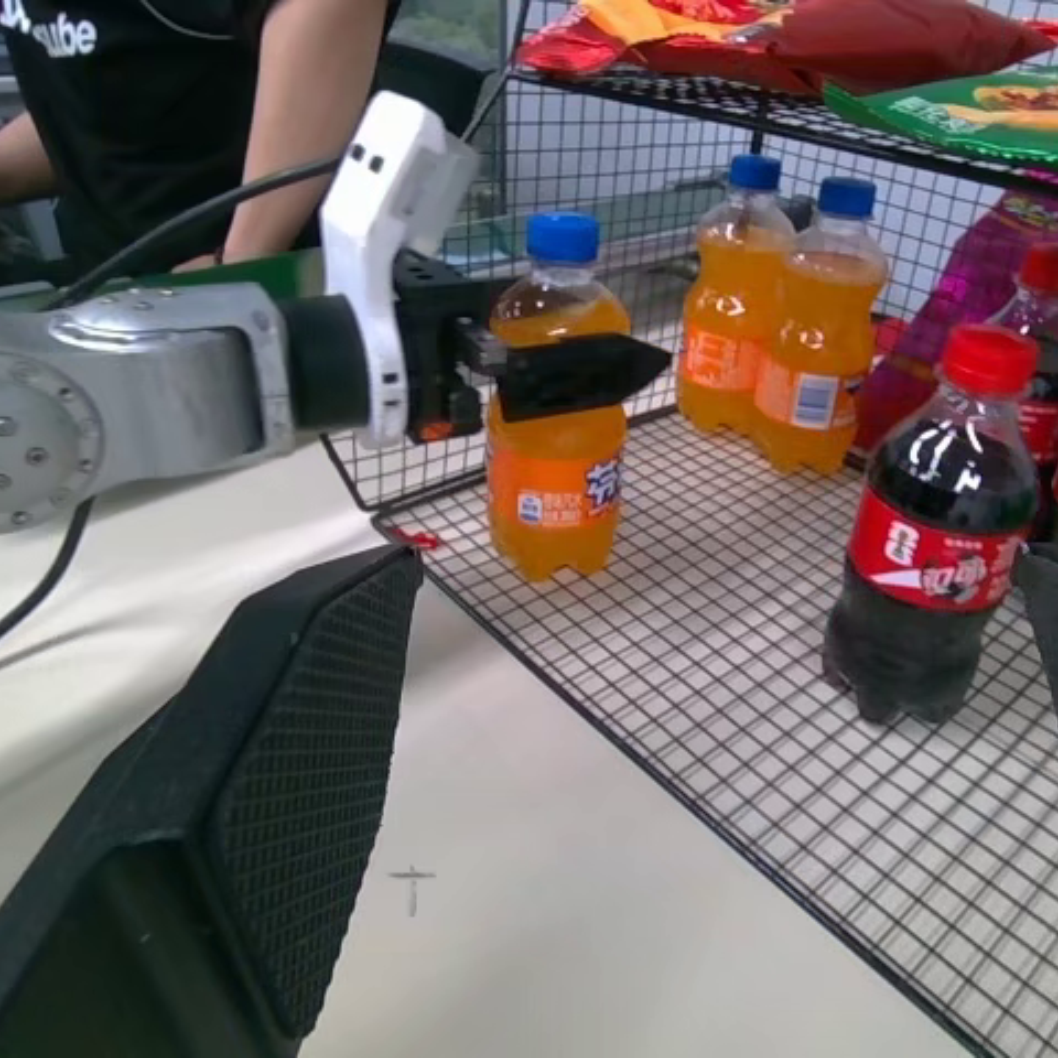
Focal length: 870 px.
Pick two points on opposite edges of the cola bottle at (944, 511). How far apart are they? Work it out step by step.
Real span ≈ 15.8 cm
Edge pixels: (874, 722), (1005, 329)
Span in the image = √((1005 - 874)² + (722 - 329)²) = 414 px
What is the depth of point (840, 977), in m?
0.262
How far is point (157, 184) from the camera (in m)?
0.863
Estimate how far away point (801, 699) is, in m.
0.362
